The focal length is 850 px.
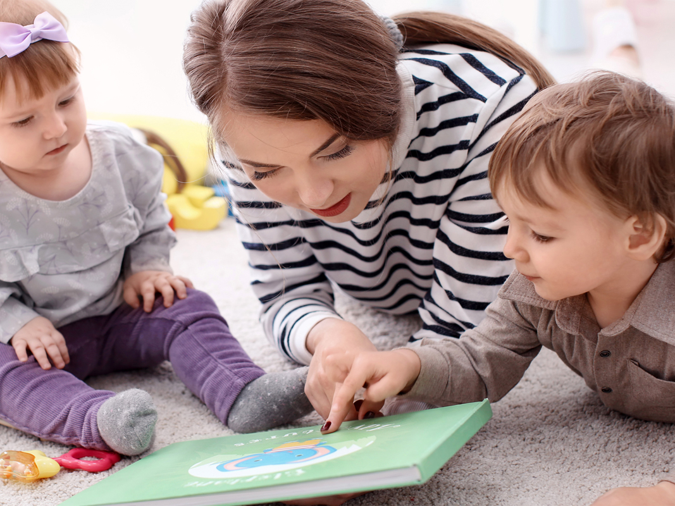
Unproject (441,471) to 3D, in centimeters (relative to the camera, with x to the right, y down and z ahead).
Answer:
(10, 21, 83)

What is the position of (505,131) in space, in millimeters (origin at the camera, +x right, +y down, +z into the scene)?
(152, -111, 798)

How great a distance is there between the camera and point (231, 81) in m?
0.75

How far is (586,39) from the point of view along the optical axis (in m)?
2.71

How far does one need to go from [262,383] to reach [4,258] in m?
0.35

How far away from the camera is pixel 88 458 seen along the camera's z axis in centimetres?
87

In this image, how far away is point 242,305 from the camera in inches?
49.7

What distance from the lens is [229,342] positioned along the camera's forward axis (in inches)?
40.2

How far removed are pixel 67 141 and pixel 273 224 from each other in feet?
0.86

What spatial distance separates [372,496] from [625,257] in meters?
0.30

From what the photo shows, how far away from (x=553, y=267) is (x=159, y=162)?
602mm

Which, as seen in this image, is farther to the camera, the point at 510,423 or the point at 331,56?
the point at 510,423

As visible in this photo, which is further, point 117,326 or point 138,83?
point 138,83

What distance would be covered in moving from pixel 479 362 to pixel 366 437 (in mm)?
182

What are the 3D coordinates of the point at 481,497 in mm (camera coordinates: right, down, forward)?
(129, 221, 786)

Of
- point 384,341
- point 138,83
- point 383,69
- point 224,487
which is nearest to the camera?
point 224,487

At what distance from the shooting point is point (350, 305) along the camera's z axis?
48.5 inches

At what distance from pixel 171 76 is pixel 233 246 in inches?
47.6

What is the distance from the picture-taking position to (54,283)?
102cm

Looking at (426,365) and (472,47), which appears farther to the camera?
(472,47)

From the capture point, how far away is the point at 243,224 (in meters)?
1.03

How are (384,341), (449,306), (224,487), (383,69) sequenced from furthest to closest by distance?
(384,341) > (449,306) > (383,69) > (224,487)

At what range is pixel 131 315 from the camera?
3.53 ft
